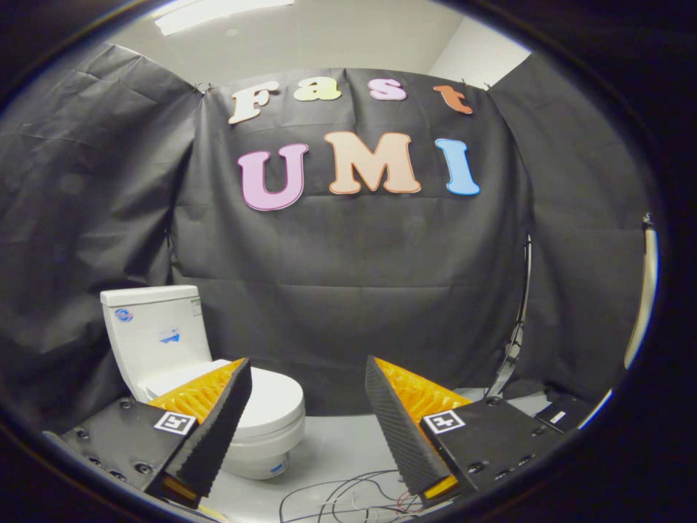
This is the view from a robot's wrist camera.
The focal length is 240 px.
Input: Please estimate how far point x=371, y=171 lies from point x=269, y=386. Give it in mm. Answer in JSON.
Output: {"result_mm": 850}
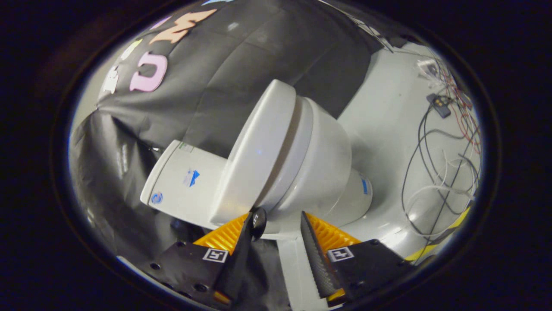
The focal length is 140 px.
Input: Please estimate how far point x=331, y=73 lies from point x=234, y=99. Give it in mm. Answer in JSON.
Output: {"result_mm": 478}
